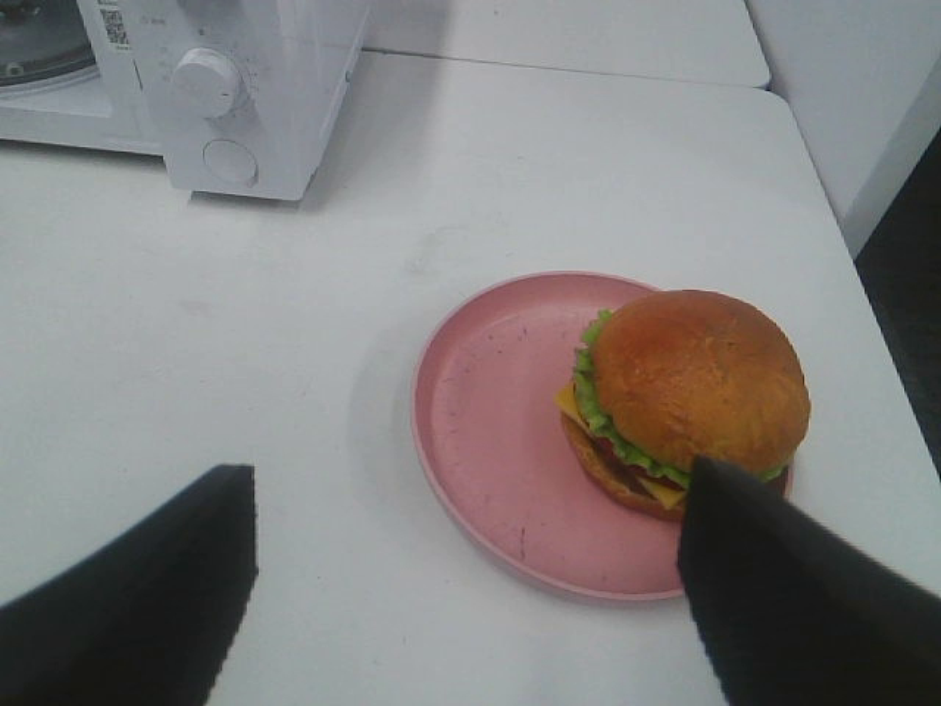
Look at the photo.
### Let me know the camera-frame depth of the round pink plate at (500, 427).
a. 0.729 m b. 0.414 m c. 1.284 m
b

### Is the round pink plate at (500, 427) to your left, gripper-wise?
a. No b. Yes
a

